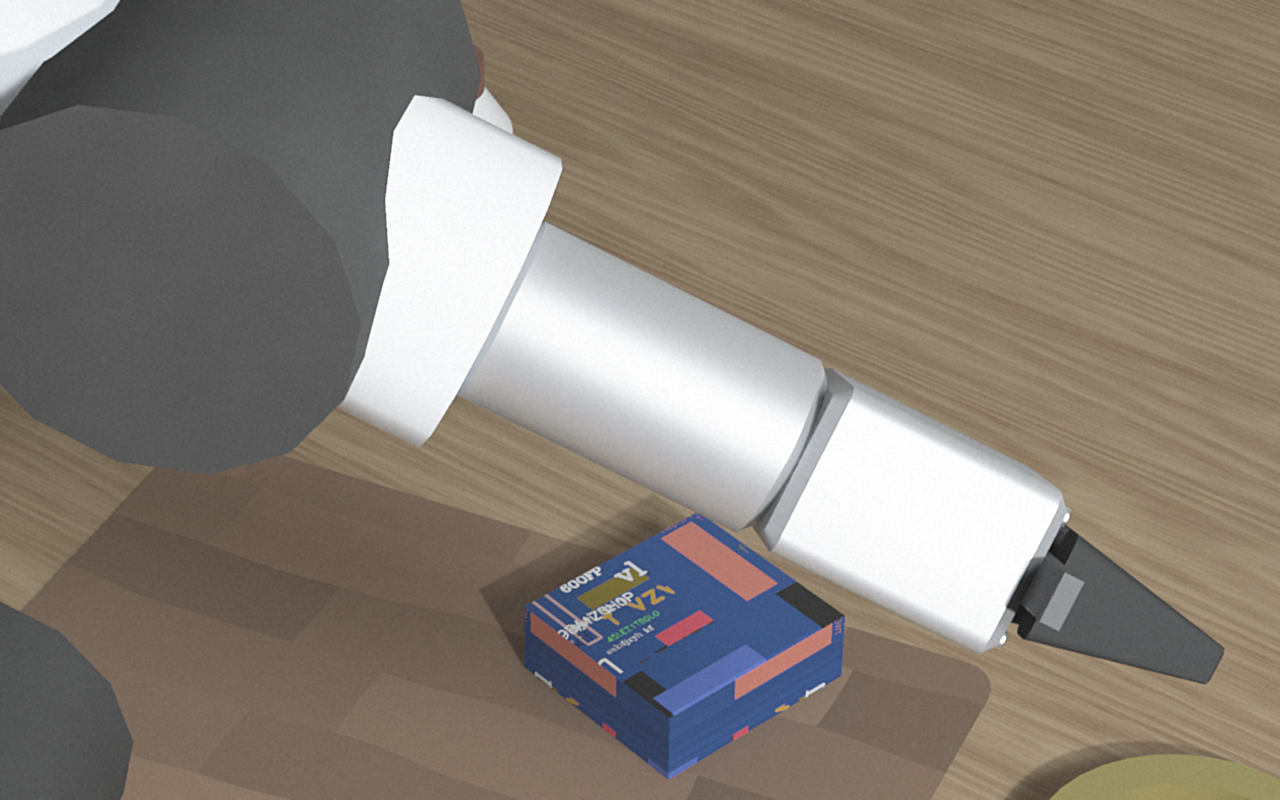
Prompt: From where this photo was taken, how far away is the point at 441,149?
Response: 78.2 cm

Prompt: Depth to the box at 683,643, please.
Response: 115.8 cm

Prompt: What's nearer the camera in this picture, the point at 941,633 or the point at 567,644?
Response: the point at 941,633

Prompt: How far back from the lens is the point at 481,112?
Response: 132.0 cm

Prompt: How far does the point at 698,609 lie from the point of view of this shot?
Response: 117.2 cm

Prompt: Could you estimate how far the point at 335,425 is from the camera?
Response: 130.1 cm

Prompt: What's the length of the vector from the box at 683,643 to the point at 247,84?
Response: 44.6 cm

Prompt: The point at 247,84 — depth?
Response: 75.0 cm

